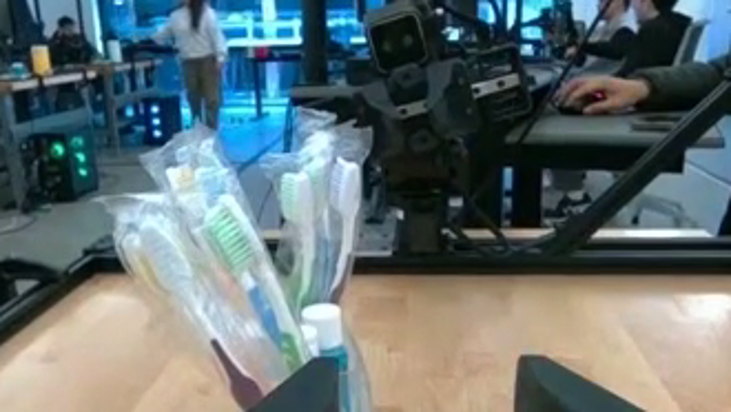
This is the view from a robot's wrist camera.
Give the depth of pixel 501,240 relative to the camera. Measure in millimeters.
That's 753 mm.
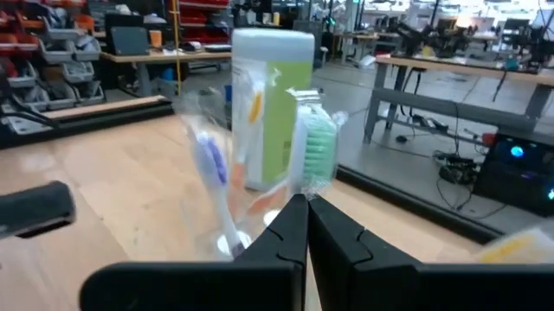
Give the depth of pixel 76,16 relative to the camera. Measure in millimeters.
That's 1751 mm.
